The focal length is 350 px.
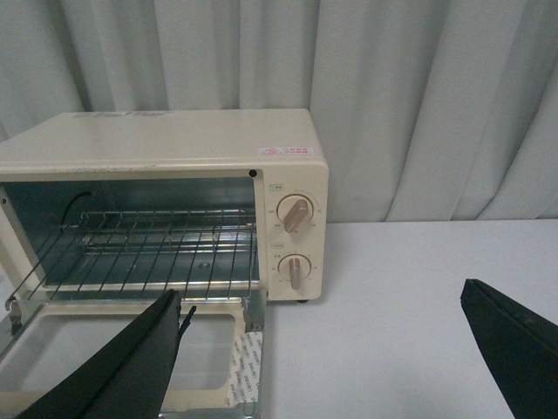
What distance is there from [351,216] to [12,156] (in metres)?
0.479

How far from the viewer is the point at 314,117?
0.496m

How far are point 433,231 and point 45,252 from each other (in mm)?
568

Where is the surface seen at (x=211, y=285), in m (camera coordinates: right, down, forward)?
(-0.079, 0.084, 0.403)

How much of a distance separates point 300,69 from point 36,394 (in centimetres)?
47.9

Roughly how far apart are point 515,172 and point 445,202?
110 mm

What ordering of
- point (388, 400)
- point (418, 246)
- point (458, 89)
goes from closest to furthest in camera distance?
point (388, 400)
point (458, 89)
point (418, 246)

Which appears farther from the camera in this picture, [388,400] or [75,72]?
[75,72]

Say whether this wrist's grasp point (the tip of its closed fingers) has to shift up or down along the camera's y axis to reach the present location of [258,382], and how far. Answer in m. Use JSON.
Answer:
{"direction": "down", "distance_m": 0.138}

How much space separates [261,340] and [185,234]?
0.656 feet

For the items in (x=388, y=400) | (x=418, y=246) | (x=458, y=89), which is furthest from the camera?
(x=418, y=246)

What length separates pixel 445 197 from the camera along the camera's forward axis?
57.2 cm

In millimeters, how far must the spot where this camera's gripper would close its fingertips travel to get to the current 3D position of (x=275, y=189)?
239

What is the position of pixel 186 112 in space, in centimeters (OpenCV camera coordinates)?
(-13.0, -14.1, 48.2)

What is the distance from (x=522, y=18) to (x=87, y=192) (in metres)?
0.609

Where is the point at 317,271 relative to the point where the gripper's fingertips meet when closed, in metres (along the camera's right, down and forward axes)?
(0.035, 0.042, 0.290)

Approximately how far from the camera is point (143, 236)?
1.606 feet

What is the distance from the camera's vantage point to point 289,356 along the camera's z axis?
383 mm

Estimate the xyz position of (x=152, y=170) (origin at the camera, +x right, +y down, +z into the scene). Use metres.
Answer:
(-0.118, -0.040, 0.320)

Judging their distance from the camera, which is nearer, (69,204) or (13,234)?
(13,234)

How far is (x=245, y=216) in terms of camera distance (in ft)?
1.755

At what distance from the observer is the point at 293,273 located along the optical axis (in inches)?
15.08

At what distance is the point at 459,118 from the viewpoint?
1.556 feet

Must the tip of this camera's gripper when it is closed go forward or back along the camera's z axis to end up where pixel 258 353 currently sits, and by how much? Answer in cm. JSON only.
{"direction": "forward", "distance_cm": 25.5}

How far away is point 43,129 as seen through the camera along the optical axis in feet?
1.388

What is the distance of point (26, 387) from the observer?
1.161 feet

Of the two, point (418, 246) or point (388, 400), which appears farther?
point (418, 246)
